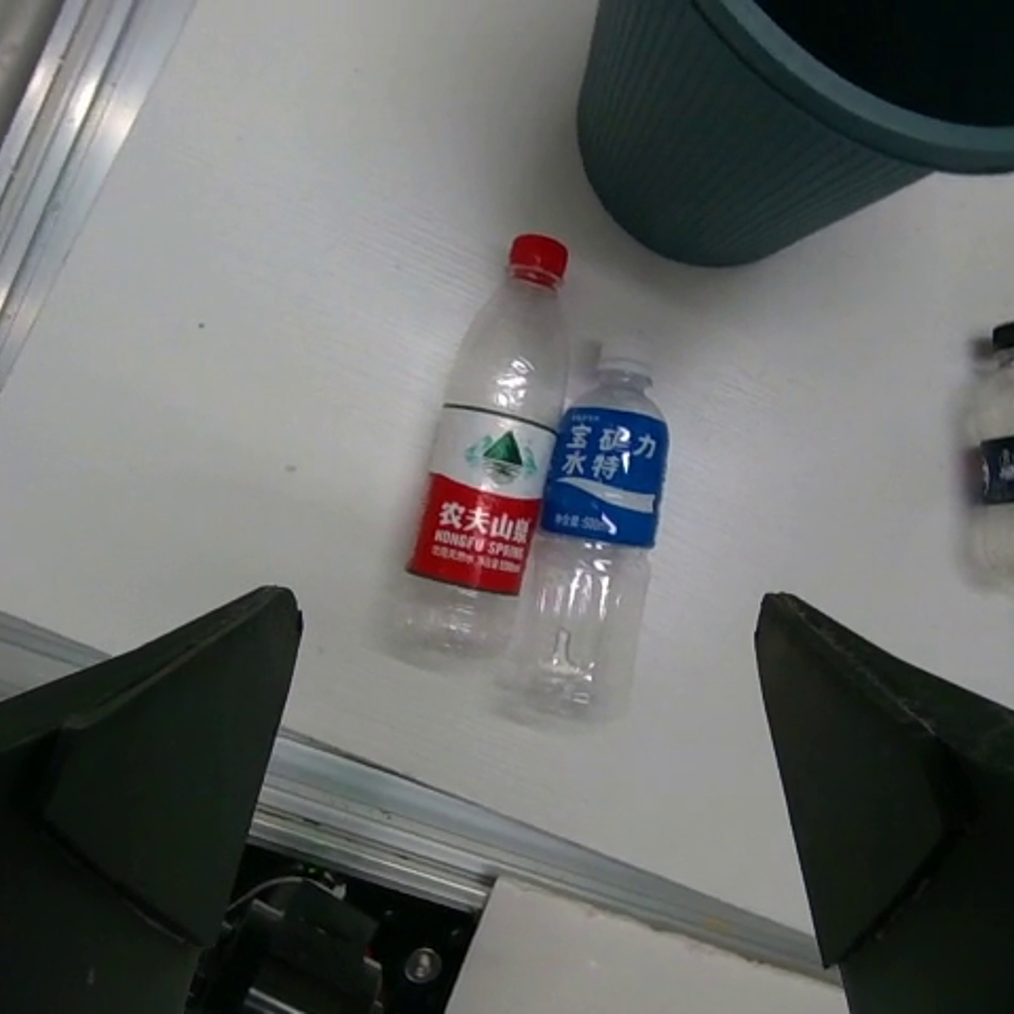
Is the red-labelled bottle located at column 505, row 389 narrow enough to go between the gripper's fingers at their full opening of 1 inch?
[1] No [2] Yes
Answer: [1]
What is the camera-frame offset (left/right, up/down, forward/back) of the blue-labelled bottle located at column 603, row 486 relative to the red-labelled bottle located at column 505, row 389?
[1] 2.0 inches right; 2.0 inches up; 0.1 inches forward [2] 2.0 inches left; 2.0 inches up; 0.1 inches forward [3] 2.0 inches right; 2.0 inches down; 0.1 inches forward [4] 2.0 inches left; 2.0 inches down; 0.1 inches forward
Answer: [3]
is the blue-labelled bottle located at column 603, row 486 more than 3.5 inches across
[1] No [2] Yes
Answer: [1]
